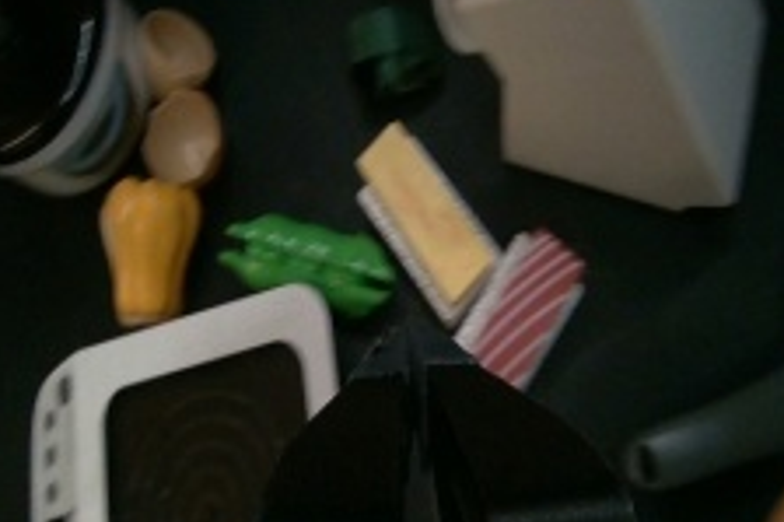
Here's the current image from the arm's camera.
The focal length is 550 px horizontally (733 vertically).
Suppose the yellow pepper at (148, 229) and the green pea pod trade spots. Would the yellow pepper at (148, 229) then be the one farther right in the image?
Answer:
yes
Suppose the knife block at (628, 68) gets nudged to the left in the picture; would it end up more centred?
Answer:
yes
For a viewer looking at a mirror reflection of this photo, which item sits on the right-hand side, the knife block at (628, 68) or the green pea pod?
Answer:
the green pea pod
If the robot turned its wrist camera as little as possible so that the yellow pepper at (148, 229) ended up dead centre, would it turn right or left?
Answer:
left
